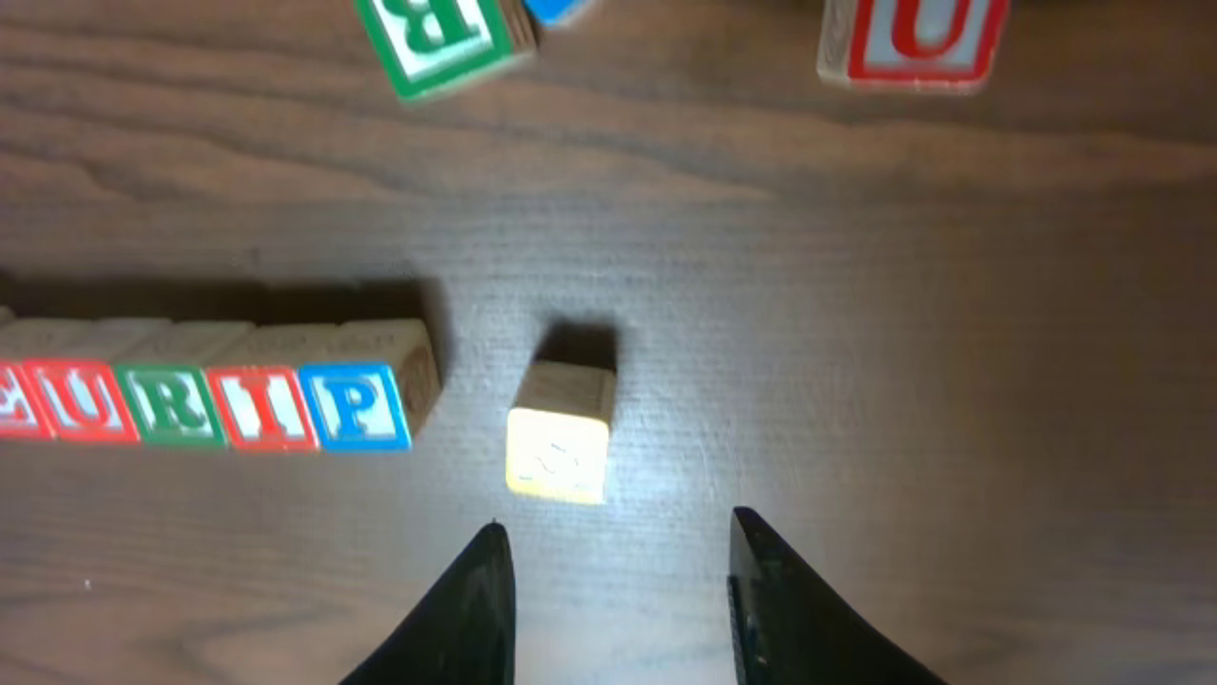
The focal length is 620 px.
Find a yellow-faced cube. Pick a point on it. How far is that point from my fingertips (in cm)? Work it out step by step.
Where the fingertips would meet: at (600, 566), depth ~ 9.5 cm
Yellow-faced cube: at (560, 419), depth ~ 17.9 cm
Ahead = object depth - fingertip depth = 17.9 - 9.5 = 8.4 cm
Right of the fingertips ~ -1.2 cm
Down from the fingertips ~ -1.2 cm
Total distance = sqrt(ahead**2 + right**2 + down**2) = sqrt(8.4**2 + (-1.2)**2 + (-1.2)**2) = 8.6 cm
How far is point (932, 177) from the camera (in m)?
0.17
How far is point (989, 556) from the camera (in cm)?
22.5
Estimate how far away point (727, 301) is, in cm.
19.2
